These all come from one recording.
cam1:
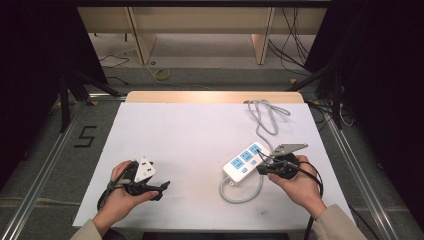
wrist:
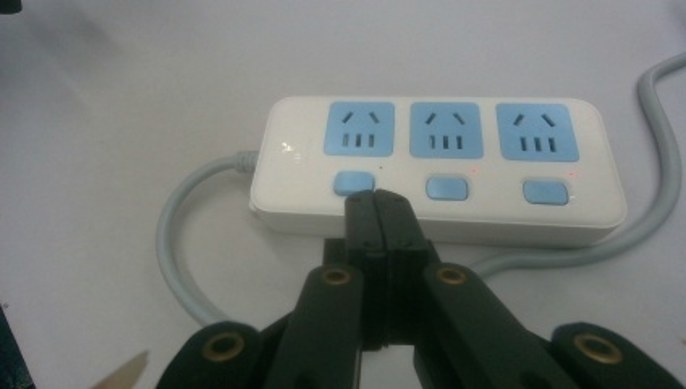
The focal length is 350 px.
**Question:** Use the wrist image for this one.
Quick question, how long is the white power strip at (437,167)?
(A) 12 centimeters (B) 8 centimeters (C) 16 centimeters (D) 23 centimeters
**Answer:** C

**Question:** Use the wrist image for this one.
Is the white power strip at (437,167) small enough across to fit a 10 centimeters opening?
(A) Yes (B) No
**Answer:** A

